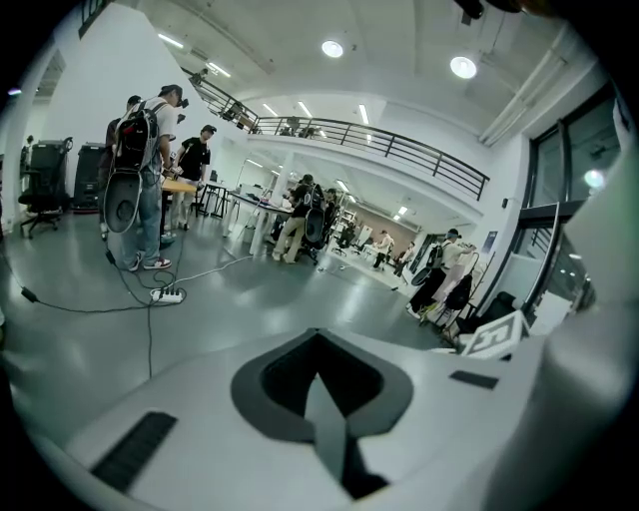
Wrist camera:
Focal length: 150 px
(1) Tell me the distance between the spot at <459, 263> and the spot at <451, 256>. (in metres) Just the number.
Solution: 0.24
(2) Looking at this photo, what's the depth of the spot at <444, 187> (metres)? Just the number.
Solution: 2.50
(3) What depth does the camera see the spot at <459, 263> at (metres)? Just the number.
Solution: 1.75
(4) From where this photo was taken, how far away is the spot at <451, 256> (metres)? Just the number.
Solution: 1.96
